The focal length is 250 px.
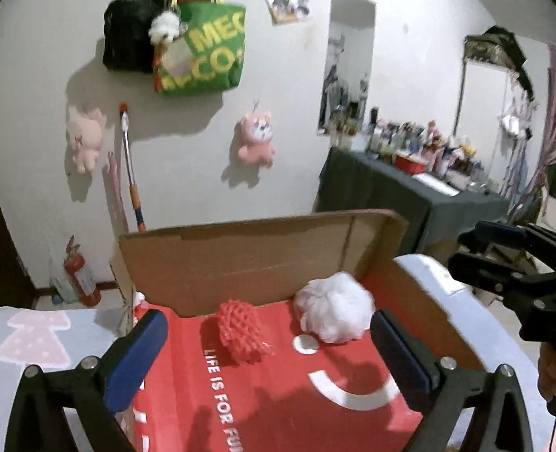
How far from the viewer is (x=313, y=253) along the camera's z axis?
1.050 feet

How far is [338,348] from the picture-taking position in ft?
0.931

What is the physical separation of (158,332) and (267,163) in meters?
1.057

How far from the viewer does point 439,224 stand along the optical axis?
0.796 meters

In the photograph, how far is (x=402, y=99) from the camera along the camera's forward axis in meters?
1.248

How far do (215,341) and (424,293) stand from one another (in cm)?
27.9

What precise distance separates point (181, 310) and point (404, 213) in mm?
835

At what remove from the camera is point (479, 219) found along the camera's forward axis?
0.977 m

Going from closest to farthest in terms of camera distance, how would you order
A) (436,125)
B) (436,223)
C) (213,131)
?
(436,223), (213,131), (436,125)

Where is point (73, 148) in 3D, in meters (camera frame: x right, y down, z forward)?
(-0.826, -0.333, 0.711)

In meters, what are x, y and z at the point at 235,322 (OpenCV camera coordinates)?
(-0.046, 0.104, 0.248)

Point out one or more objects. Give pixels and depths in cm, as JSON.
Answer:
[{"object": "open cardboard box", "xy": [267, 251], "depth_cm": 29.2}]

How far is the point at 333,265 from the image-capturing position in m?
0.345

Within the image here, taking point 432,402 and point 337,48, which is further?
point 337,48

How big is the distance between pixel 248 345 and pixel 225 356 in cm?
5.4

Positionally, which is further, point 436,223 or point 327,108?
point 327,108

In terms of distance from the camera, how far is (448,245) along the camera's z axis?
129.4 centimetres

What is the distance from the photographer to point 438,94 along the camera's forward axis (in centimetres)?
131.8
